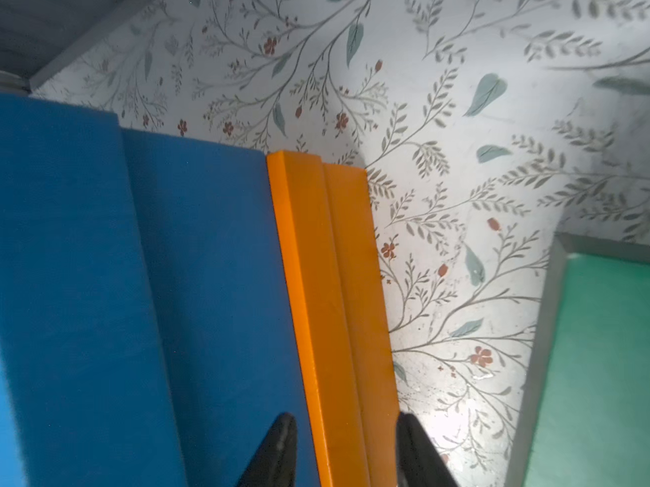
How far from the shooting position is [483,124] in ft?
0.776

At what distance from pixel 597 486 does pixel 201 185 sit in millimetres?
201

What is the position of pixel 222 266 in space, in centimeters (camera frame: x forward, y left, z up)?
(15.9, 4.6, -1.0)

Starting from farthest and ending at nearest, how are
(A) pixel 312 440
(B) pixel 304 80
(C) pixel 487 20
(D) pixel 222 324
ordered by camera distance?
(B) pixel 304 80 > (C) pixel 487 20 > (A) pixel 312 440 > (D) pixel 222 324

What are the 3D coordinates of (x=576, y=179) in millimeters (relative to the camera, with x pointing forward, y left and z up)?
(210, -167, 40)

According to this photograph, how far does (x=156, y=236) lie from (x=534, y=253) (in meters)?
0.232

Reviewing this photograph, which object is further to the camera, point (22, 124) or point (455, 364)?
point (455, 364)

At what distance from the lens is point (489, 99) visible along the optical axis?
0.233 metres

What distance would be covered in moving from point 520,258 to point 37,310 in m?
0.257

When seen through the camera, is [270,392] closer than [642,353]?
No

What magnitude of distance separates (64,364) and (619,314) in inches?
7.24

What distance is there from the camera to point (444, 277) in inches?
10.29

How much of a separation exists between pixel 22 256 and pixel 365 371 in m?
0.203

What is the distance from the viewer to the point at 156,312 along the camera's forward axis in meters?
0.130

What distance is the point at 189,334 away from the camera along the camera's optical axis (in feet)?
0.459

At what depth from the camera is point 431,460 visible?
0.248 feet

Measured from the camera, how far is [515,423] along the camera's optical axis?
9.58 inches

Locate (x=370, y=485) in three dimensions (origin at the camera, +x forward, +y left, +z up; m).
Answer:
(0.223, -0.031, -0.152)

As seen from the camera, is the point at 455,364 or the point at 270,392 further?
the point at 455,364

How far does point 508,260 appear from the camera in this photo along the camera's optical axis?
23.6 cm

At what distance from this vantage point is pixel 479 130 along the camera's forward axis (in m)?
0.238

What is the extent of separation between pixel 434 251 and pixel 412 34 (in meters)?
0.160

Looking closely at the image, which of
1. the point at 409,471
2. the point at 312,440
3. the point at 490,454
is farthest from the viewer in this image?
the point at 490,454
